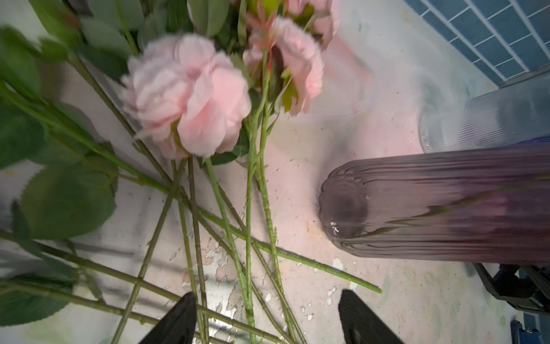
Can you estimate how far the spot at pixel (448,308) is from the spot at pixel (180,193)? (in centimeters)
Answer:
46.5 cm.
Tell which is farther away: the spot at pixel (395,311) or the spot at pixel (99,80).
Answer:
The spot at pixel (395,311).
For this image, determine the depth of the spot at pixel (120,164). (in centimeters)
Answer:
14.4 cm.
Does the spot at pixel (133,19) lie beyond 29 cm of the camera?
Answer:
Nope.
Estimate the real-world distance between the spot at pixel (395,311) and the spot at pixel (133,19). (in centimeters)
Answer:
41.0 cm.
